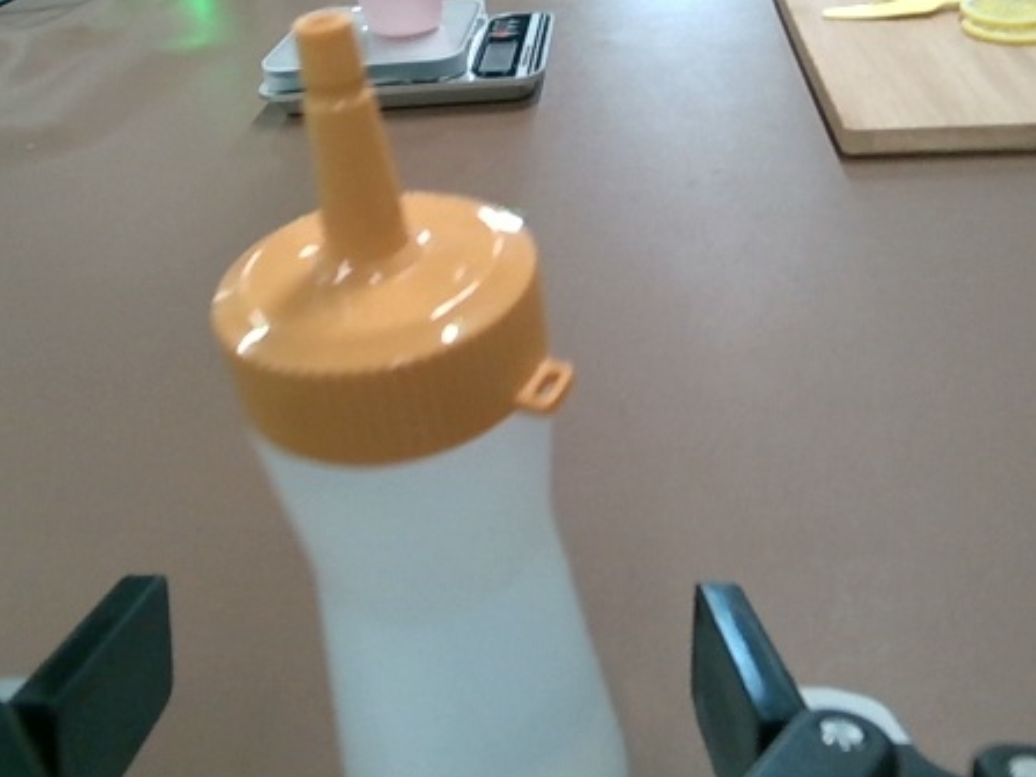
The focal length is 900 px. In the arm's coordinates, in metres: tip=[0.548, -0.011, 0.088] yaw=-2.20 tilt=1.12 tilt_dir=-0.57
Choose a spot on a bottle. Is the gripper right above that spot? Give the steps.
Bottle: at (433, 641)
Going straight down, the gripper lands at: (439, 599)
Offset right in the picture: about -0.002 m
Offset up in the picture: about -0.005 m
Picture right, in the arm's axes = (cos(yaw), sin(yaw)) = (cos(-2.20), sin(-2.20)) = (-0.589, -0.808)
Picture up, in the arm's axes = (-sin(yaw), cos(yaw)) = (0.808, -0.589)
Move = offset right * picture right + offset up * picture up = -0.002 * (-0.589, -0.808) + (-0.005) * (0.808, -0.589) = (-0.003, 0.005) m
Goal = tip + move = (0.548, -0.011) + (-0.003, 0.005) = (0.545, -0.006) m
Distance to move = sqrt((-0.003)^2 + 0.005^2) = 0.006 m
Lined up (within 0.02 m)? 0.006 < 0.02, so yes
